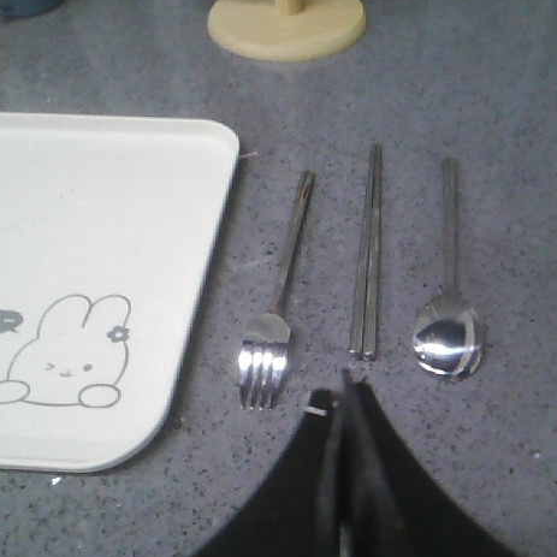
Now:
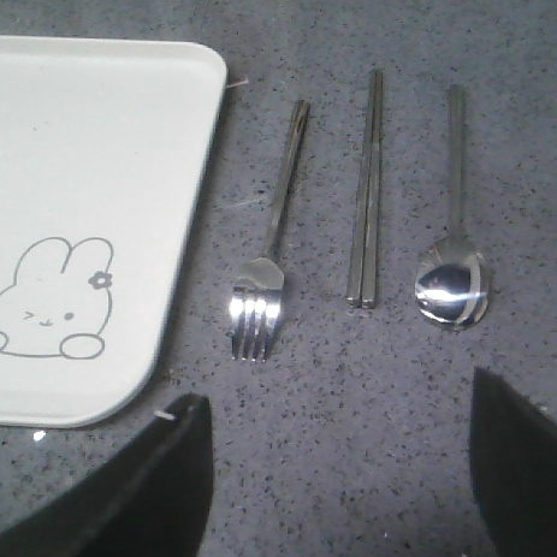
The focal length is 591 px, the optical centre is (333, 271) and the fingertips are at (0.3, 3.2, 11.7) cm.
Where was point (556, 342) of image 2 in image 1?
[547, 393]
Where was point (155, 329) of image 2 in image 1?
[169, 379]
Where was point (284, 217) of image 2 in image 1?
[290, 276]
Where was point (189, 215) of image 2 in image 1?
[202, 274]
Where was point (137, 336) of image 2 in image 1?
[151, 386]
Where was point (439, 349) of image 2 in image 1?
[437, 399]
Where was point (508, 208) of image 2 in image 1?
[499, 268]
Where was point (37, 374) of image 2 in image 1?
[56, 422]
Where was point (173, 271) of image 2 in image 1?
[187, 325]
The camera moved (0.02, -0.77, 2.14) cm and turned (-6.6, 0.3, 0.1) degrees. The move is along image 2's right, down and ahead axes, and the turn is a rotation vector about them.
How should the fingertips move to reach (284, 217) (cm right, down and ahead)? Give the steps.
In image 1: (290, 276)
Lens distortion: small
Corrected for the turn = (290, 276) rotated by (6.6, -0.3, -0.1) degrees = (287, 208)
Shift in y = 208 - 217 = -9 px, too small to triangulate
Depth ≈ 32.6 cm
Right of the camera = (x - centre x) · depth / focal length = (284 - 333) · 32.6 / 591 = -2.7 cm
Down from the camera = (y - centre y) · depth / focal length = (217 - 271) · 32.6 / 591 = -3.0 cm
Offset = (right, down, depth) - fingertips = (-2.7, -3.0, 32.6) - (0.3, 3.2, 11.7) = (-3.0, -6.2, 20.9) cm
Between the fingers? no
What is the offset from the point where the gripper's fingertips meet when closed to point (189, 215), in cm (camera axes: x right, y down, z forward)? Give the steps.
In image 1: (202, 274)
Lens distortion: small
Corrected for the turn = (202, 274) rotated by (6.6, -0.3, -0.1) degrees = (198, 206)
Shift in x = 198 - 189 = 9 px, too small to triangulate
Depth ≈ 31.0 cm
Right of the camera = (x - centre x) · depth / focal length = (189 - 333) · 31.0 / 591 = -7.6 cm
Down from the camera = (y - centre y) · depth / focal length = (215 - 271) · 31.0 / 591 = -2.9 cm
Offset = (right, down, depth) - fingertips = (-7.6, -2.9, 31.0) - (0.3, 3.2, 11.7) = (-7.9, -6.1, 19.3) cm
Between the fingers? no
